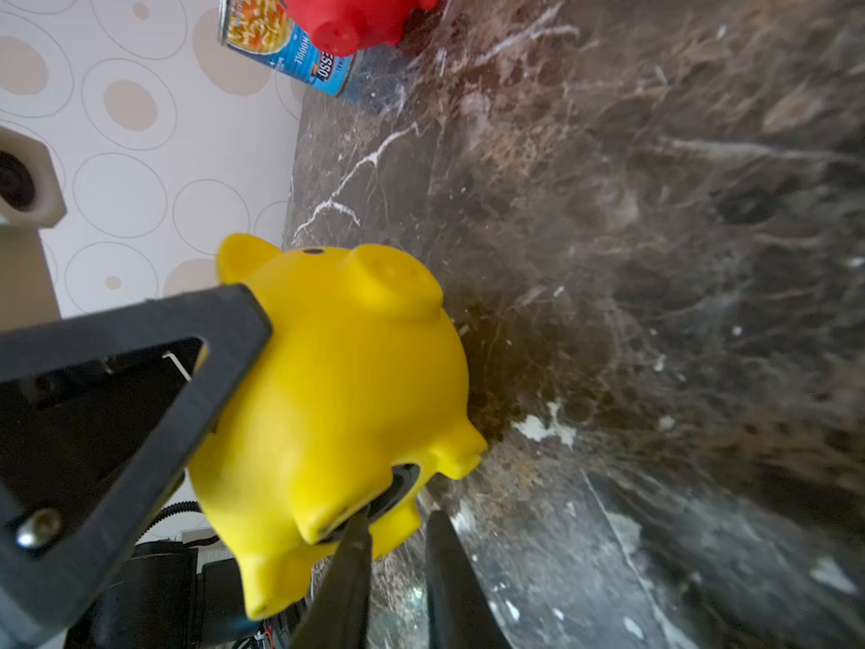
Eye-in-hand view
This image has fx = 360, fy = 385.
Question: How far is the red piggy bank at <348, 25> displaced sideways from the gripper fingers, in cm? Roughly is fine.
Answer: left: 3

Question: Along the line the hand is pointing, how far ahead of the fingertips does the red piggy bank at <348, 25> lie, in cm? Roughly is fine. Number only.
Answer: 19

Question: Up or down, and how much, to bring the fingers in line with the red piggy bank at <348, 25> in the wrist camera picture, in cm? Roughly is fine.
Answer: up: 14

